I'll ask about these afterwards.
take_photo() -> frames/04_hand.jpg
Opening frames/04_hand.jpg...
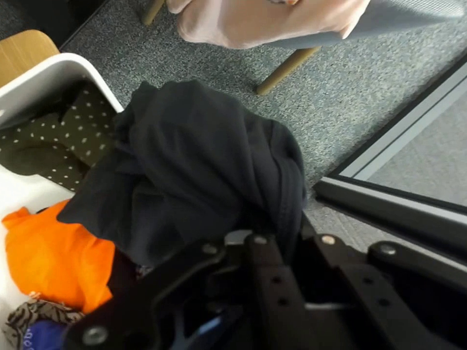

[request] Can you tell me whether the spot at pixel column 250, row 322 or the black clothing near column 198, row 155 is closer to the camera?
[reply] The spot at pixel column 250, row 322.
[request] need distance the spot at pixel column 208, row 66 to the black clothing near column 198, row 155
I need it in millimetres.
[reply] ~1069 millimetres.
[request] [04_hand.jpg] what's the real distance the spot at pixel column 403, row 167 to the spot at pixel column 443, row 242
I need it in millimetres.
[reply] ~718 millimetres.
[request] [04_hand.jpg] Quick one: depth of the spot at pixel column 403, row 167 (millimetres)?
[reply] ~1405 millimetres.
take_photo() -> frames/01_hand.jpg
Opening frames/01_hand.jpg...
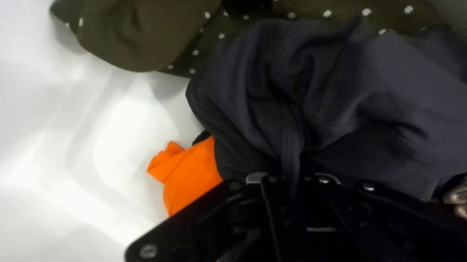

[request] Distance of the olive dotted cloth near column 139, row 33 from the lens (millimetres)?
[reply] ~147 millimetres.
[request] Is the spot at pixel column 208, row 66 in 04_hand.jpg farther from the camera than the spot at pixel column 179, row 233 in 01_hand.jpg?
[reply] Yes.
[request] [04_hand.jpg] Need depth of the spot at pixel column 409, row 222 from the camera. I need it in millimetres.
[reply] ~852 millimetres.
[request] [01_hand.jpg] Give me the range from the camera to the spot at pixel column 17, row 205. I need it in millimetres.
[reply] ~209 millimetres.
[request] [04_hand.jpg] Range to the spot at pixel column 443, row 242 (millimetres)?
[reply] ~743 millimetres.
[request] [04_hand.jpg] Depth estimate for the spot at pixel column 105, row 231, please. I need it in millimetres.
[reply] ~194 millimetres.
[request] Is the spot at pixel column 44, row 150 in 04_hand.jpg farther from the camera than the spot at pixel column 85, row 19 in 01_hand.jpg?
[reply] Yes.
